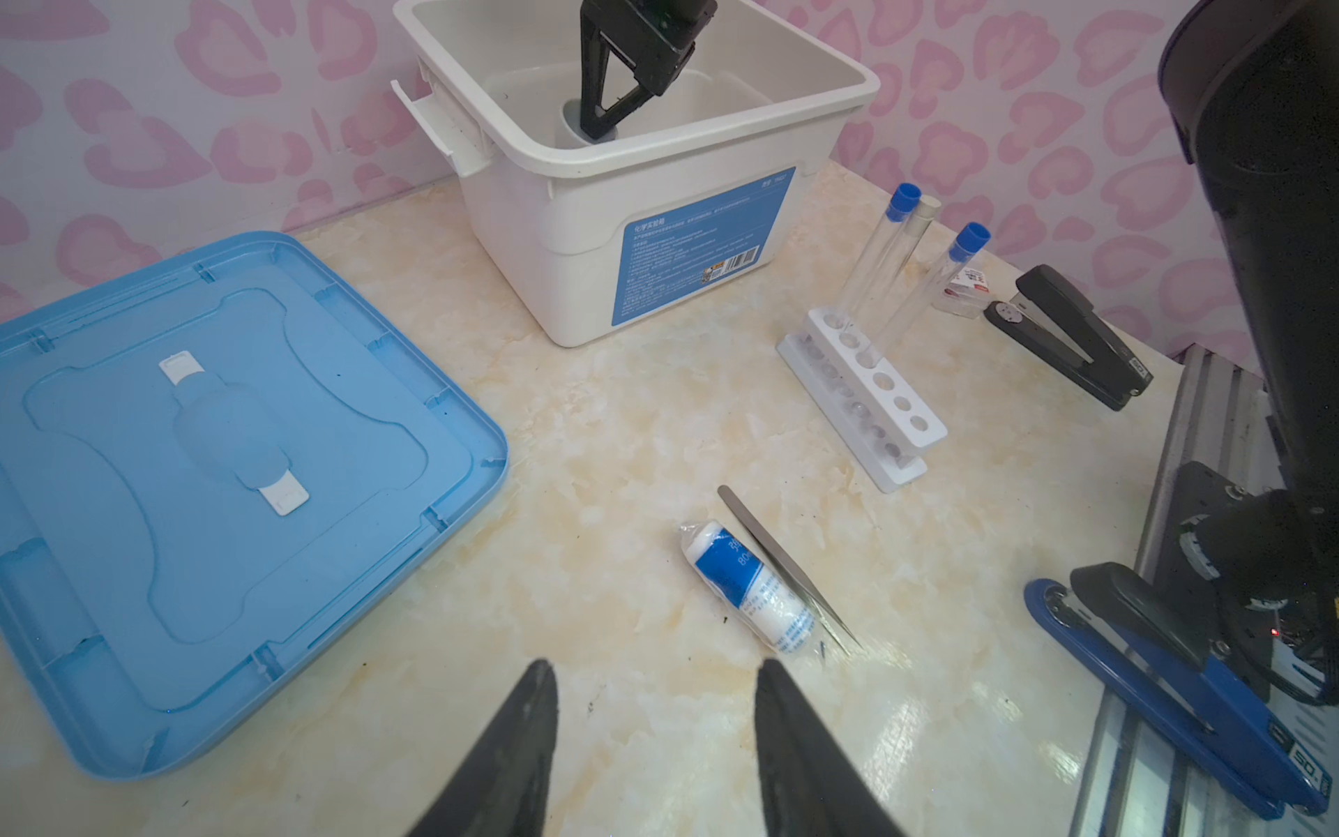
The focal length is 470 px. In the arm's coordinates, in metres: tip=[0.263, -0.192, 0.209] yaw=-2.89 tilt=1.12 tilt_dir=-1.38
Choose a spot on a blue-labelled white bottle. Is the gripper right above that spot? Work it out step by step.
Blue-labelled white bottle: at (741, 579)
Spot straight below the gripper: (598, 756)
Error right in the image ≈ 0.081 m
Error up in the image ≈ 0.082 m
Image right, in the arm's axes = (cos(yaw), sin(yaw)) = (cos(-2.89), sin(-2.89)) = (-0.969, -0.249)
Image up, in the arm's axes = (-sin(yaw), cos(yaw)) = (0.249, -0.969)
Move = error right × image right + error up × image up = 0.081 × (-0.969, -0.249) + 0.082 × (0.249, -0.969) = (-0.058, -0.100) m
Target = tip + move = (0.263, -0.192) + (-0.058, -0.100) = (0.205, -0.292) m
Length of the move = √((-0.058)² + (-0.100)²) = 0.116 m
Lined up (within 0.02 m)? 0.116 ≥ 0.02, so no
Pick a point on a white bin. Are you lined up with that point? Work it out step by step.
White bin: at (611, 228)
Spot straight below the gripper: (598, 756)
Error right in the image ≈ -0.013 m, after correcting for the viewing angle (in raw pixels, the point is right of the landing spot)
Error up in the image ≈ 0.274 m
Image right, in the arm's axes = (cos(yaw), sin(yaw)) = (cos(-2.89), sin(-2.89)) = (-0.969, -0.249)
Image up, in the arm's axes = (-sin(yaw), cos(yaw)) = (0.249, -0.969)
Move = error right × image right + error up × image up = -0.013 × (-0.969, -0.249) + 0.274 × (0.249, -0.969) = (0.081, -0.262) m
Target = tip + move = (0.263, -0.192) + (0.081, -0.262) = (0.344, -0.454) m
Length of the move = √(0.081² + (-0.262)²) = 0.274 m
Lined up (within 0.02 m)? 0.274 ≥ 0.02, so no
